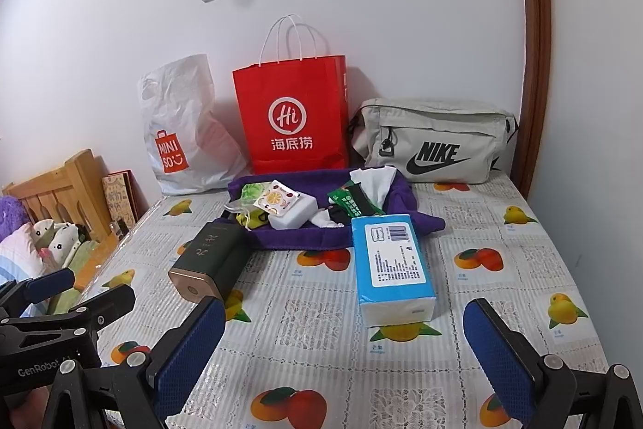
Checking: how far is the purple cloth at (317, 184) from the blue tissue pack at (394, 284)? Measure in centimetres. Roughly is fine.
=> 35 cm.
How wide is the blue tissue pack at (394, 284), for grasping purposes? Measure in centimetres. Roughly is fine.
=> 9 cm.
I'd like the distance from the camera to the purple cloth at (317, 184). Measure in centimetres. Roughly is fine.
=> 62 cm.
